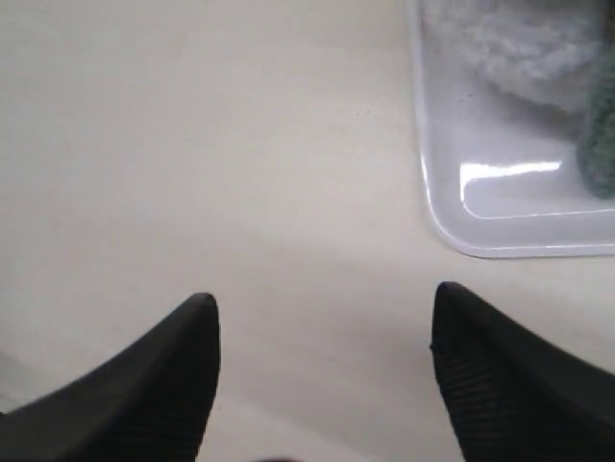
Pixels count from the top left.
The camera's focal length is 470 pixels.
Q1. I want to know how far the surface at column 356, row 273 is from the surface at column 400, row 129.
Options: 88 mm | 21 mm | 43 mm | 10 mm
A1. 88 mm

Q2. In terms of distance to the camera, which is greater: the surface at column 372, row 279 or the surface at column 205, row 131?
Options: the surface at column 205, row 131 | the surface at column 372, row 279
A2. the surface at column 205, row 131

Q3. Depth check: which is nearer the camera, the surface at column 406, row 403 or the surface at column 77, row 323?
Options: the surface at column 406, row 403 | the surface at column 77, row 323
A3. the surface at column 406, row 403

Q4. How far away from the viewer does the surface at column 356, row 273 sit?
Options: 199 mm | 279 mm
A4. 279 mm

